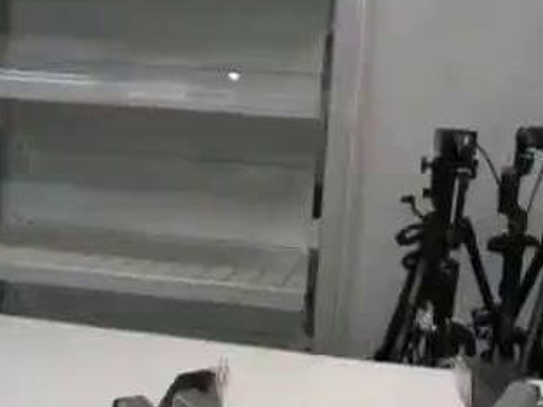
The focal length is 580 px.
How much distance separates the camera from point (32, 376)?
21.46 inches

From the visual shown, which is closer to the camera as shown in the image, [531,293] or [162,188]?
[531,293]

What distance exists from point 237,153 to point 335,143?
52.3 centimetres

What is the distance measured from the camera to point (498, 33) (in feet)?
4.875

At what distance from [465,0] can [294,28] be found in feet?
1.491

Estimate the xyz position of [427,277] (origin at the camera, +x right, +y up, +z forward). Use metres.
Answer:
(0.297, -0.140, 1.066)

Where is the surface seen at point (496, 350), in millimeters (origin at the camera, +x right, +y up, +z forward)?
(467, -303, 1131)

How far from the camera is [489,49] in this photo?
149.2 centimetres

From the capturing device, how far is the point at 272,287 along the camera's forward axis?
43.53 inches

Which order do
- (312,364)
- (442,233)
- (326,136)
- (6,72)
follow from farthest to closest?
(6,72) > (442,233) > (326,136) > (312,364)

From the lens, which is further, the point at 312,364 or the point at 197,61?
the point at 197,61

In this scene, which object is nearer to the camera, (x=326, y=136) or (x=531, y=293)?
(x=326, y=136)

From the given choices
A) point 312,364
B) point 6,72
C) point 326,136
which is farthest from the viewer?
point 6,72

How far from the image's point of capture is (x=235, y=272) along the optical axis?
48.21 inches

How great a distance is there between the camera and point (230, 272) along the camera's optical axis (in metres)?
1.224

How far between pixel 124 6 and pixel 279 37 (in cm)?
40.2

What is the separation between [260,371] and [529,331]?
2.507 feet

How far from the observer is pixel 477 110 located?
1.509 meters

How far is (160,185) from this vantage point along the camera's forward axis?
1.526 meters

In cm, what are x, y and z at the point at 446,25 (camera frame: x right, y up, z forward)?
(45.9, 46.4, 150.4)

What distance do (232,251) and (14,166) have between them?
65.5cm

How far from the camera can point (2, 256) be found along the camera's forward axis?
1.266 m

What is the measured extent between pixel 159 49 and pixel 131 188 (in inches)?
14.13
